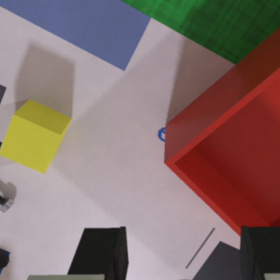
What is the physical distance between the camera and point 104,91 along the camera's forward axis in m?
0.266

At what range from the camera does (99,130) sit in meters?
0.277

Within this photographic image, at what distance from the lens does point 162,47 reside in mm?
251

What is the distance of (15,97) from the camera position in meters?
0.272

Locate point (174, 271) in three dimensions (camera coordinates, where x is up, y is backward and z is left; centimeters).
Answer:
(-10.8, -32.3, -2.8)

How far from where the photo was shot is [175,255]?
316mm

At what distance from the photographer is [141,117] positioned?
0.271 m

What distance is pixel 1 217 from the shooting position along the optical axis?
31.2 centimetres

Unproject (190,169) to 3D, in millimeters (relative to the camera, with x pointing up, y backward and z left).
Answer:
(-18, -234, -30)

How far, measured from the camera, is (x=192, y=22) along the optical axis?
243 millimetres

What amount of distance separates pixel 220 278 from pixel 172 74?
177mm

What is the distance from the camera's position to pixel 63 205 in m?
0.304

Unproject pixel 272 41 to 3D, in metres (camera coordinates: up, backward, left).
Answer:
(0.059, -0.230, -0.079)

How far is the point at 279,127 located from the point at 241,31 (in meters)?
0.070
